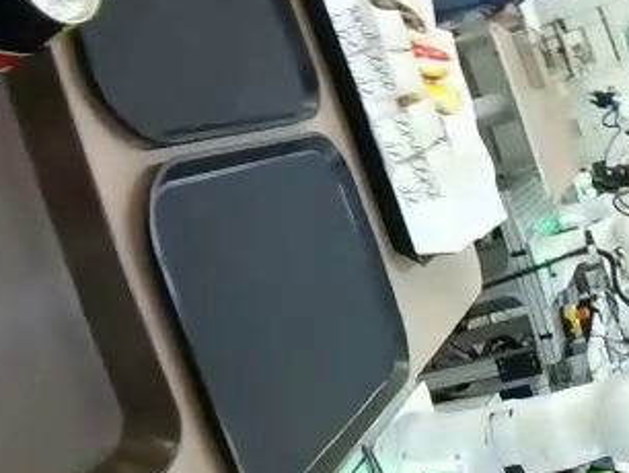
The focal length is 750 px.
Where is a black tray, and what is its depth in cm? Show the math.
Position in the image: (262, 239)
Edges: (232, 151), (337, 465)
Size in pixels = √((337 − 232)² + (465 − 151)²) = 331 px
True size ≈ 26.7 cm
Distance = focal length × true size ÷ size in pixels = 750 × 26.7 ÷ 331 = 60.5 cm
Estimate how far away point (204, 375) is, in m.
0.469
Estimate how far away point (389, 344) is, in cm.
74.5
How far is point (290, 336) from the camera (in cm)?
58.9
